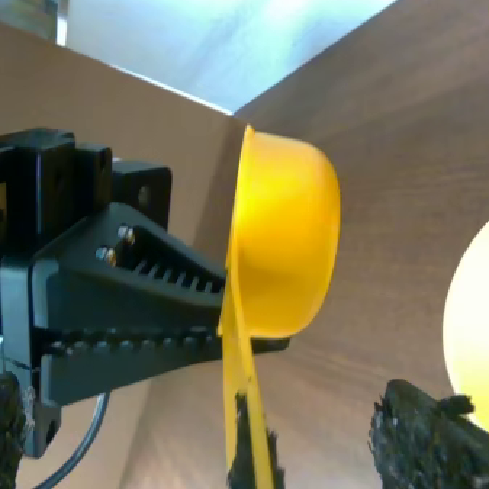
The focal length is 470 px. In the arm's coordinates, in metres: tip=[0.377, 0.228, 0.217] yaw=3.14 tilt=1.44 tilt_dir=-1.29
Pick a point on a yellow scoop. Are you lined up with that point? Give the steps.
Yellow scoop: at (288, 208)
Spot straight below the gripper: (223, 404)
Gap right in the picture ~ 0.019 m
Gap up in the picture ~ 0.047 m
Picture right, in the arm's axes = (cos(yaw), sin(yaw)) = (cos(3.14), sin(3.14)) = (-1.000, 0.002)
Picture up, in the arm's axes = (-sin(yaw), cos(yaw)) = (-0.002, -1.000)
Move = gap right * picture right + gap up * picture up = 0.019 * (-1.000, 0.002) + 0.047 * (-0.002, -1.000) = (-0.019, -0.047) m
Target = tip + move = (0.377, 0.228) + (-0.019, -0.047) = (0.358, 0.181) m
Distance to move = sqrt((-0.019)**2 + (-0.047)**2) = 0.051 m
Lined up (within 0.02 m)? 0.051 >= 0.02, so no
